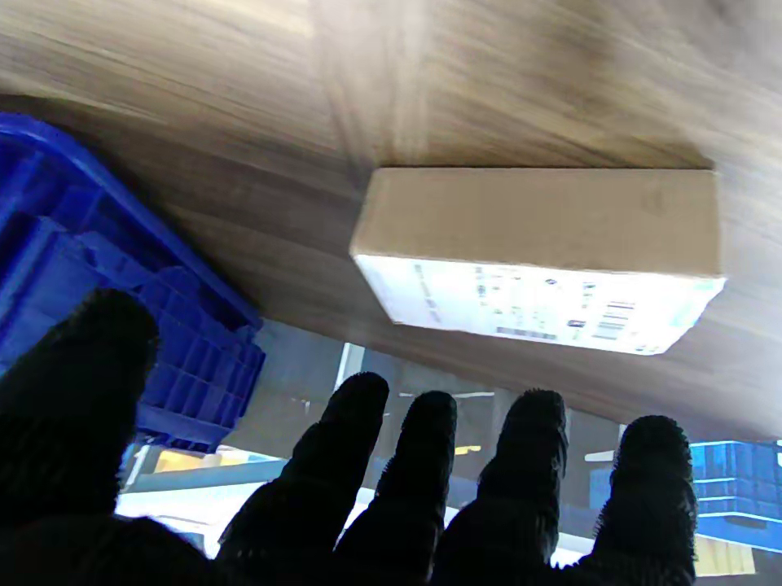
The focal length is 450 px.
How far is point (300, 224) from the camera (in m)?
0.27
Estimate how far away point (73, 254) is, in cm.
21.8
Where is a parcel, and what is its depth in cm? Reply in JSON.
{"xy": [537, 256], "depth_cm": 16.0}
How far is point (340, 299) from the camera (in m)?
0.38
